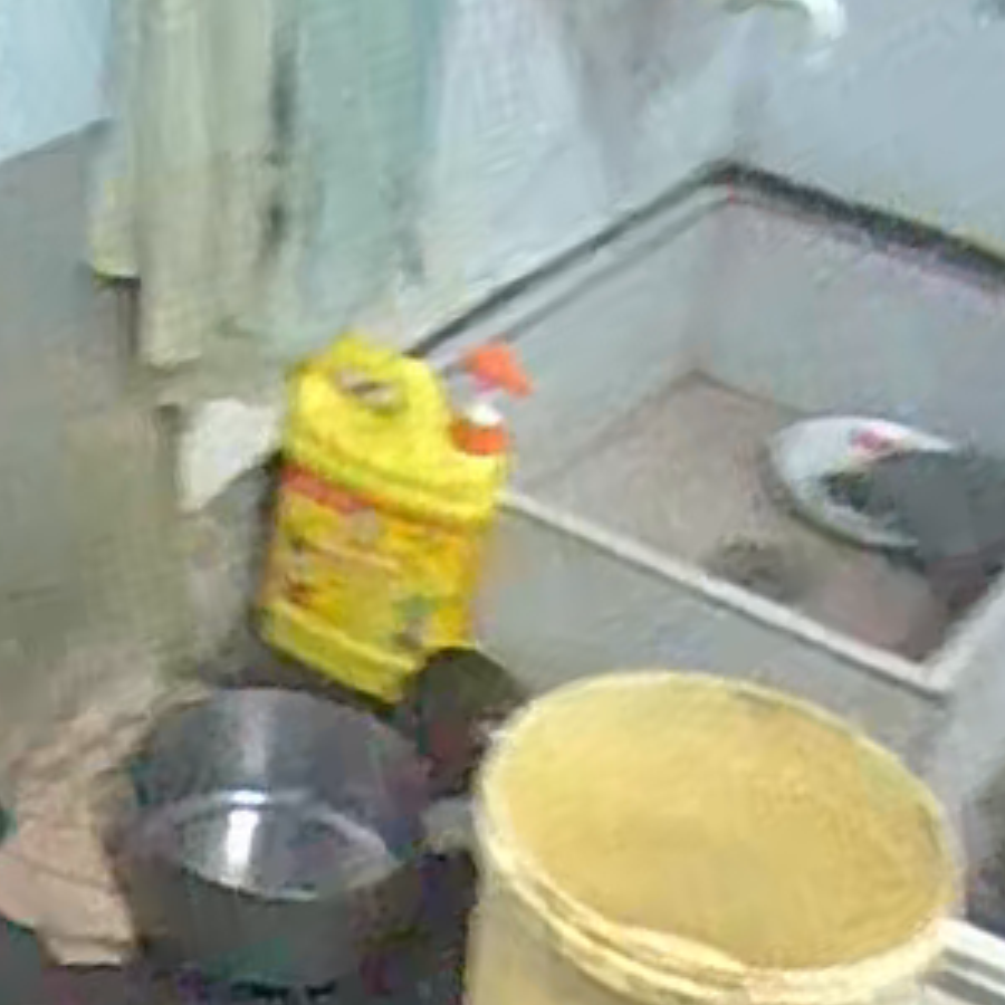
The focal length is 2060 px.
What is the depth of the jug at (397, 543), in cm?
138.9
